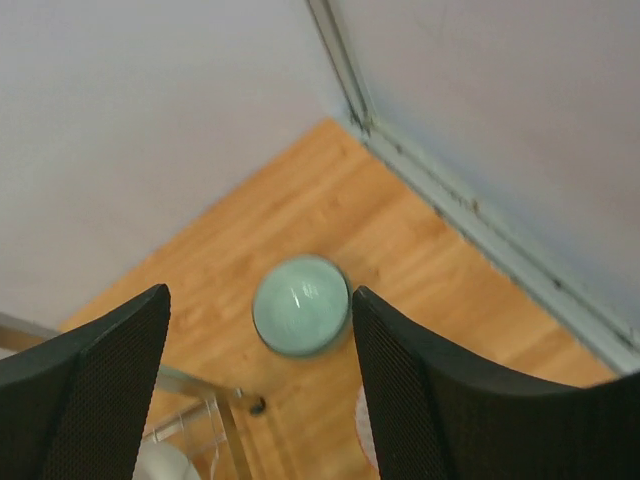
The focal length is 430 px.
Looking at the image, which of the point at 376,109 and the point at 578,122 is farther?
the point at 376,109

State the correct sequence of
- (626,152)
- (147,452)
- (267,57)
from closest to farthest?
(626,152) < (147,452) < (267,57)

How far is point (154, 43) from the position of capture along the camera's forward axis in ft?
1.604

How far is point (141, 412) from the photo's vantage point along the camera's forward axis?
0.373 ft

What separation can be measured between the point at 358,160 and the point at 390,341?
1.819 feet

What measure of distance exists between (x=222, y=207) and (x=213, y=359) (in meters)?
0.248

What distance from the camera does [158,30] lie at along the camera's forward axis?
18.93 inches

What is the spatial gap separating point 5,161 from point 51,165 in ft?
0.166

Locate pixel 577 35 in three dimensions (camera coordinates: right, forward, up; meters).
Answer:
(0.148, 0.262, 0.118)

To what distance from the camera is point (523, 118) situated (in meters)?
0.362

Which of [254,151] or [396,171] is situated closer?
[396,171]

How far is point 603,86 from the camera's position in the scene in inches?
10.71

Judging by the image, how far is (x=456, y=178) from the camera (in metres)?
0.570

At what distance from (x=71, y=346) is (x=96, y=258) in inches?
25.09

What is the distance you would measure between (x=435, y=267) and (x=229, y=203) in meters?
0.340

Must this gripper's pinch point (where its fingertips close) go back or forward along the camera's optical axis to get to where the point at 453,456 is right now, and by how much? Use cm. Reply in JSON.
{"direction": "back", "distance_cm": 8.2}

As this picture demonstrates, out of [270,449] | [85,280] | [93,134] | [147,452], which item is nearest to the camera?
[147,452]

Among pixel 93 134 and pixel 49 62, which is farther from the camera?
pixel 93 134

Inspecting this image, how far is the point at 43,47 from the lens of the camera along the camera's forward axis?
43.0 cm

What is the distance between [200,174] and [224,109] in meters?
0.110

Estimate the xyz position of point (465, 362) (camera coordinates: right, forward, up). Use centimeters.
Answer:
(2.7, 8.5, -2.3)

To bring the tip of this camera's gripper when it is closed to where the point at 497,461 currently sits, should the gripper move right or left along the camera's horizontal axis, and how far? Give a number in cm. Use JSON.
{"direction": "right", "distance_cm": 4.4}

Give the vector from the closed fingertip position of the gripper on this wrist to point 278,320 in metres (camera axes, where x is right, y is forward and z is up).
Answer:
(-0.027, 0.342, -0.073)

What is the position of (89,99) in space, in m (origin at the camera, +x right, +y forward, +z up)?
(-0.277, 0.489, 0.169)

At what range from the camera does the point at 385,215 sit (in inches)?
22.68

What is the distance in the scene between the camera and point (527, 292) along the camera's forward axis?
485mm

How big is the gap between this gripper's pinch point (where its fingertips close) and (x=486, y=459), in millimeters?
99
